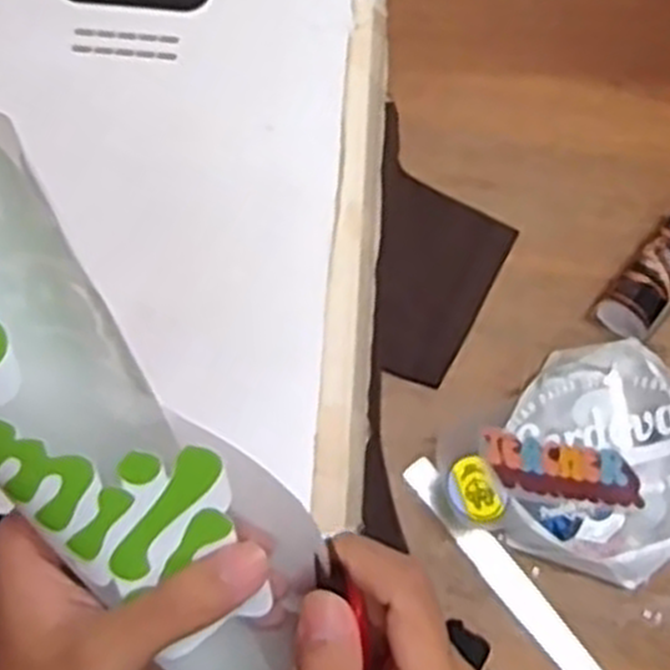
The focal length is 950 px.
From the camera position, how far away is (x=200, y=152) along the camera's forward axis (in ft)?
2.336

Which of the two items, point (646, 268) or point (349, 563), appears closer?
point (349, 563)

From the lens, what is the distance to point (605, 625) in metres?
0.818

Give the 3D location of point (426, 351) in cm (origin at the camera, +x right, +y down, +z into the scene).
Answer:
(8.1, 1.3, 85.6)

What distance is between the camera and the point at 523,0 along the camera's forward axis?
0.986 metres

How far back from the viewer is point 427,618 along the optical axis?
0.303 metres

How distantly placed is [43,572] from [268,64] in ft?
1.691

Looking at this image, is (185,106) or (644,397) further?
(644,397)

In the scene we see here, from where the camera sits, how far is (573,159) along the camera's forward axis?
3.068ft

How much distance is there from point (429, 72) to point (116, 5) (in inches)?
13.26

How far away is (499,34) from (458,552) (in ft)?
1.704

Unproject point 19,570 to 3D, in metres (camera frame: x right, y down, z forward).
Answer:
(-0.107, 0.079, 0.319)

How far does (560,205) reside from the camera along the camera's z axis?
924 mm

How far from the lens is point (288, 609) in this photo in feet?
1.034

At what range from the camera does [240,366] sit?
0.669 meters

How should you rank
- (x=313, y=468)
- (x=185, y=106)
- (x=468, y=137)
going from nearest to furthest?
(x=313, y=468), (x=185, y=106), (x=468, y=137)

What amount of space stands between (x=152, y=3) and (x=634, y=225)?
49.0 cm

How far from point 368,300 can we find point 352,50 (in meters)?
0.206

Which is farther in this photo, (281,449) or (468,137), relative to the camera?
(468,137)

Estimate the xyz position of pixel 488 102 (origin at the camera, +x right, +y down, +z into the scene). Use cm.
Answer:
(15.3, -23.3, 94.9)

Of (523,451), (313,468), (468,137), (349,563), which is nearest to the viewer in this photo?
(349,563)

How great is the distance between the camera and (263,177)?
0.710 meters

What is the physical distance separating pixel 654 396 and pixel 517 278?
0.530 ft
